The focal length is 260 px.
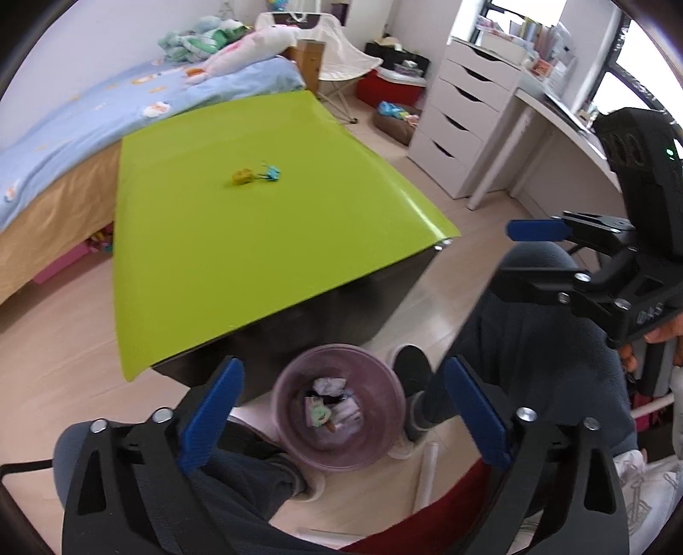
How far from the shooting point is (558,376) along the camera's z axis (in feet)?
0.547

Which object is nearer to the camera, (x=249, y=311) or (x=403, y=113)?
(x=249, y=311)

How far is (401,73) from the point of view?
1227mm

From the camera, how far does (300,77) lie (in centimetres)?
53.7

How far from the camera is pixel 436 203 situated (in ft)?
3.362

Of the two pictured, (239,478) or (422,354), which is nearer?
(239,478)

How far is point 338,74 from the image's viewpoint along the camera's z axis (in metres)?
0.983

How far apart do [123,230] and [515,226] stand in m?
0.457

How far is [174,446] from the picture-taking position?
5.7cm

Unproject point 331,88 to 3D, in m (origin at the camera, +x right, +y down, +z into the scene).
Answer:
(-0.081, -1.242, 1.275)

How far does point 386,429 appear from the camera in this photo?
1.350 feet

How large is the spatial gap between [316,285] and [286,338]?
95 millimetres

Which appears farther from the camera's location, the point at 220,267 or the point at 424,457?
the point at 424,457

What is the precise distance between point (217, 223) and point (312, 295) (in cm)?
15.5

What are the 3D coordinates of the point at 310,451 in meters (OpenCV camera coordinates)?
(-0.065, 0.307, 0.429)

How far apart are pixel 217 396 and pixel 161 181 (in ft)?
1.292

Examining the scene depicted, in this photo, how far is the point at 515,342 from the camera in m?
0.225
